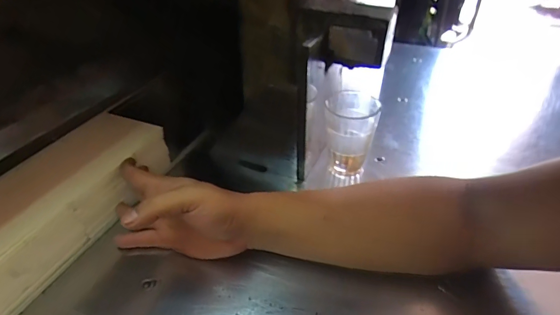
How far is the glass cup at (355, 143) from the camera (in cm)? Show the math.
Edges: (353, 90), (353, 184)
Actual size ≈ 12.6 cm
Apparent size = 184 − 90 = 94 px
Focal length ≈ 370 px
Depth = focal length × actual size / apparent size = 370 × 12.6 / 94 = 49.6 cm
